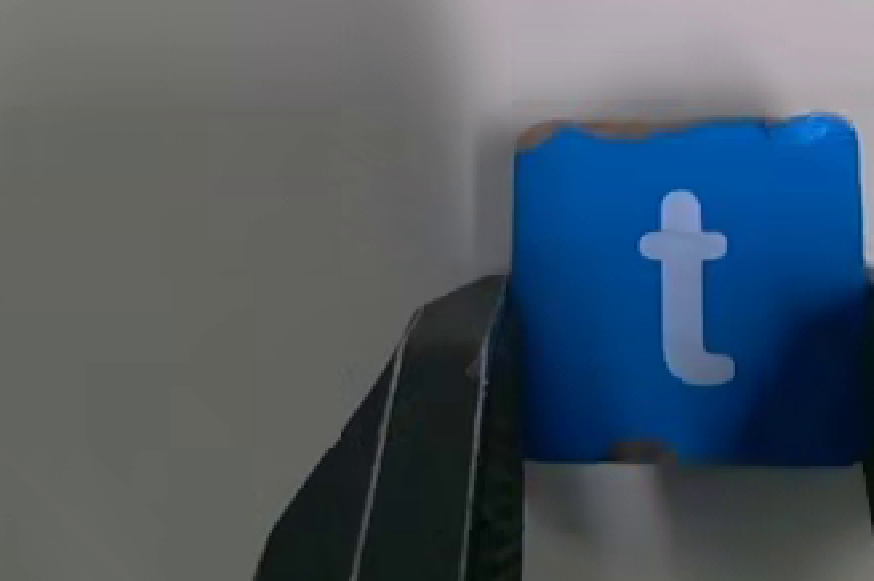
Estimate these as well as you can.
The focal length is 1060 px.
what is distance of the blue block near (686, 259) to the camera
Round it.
9 cm

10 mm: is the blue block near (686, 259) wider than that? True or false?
true

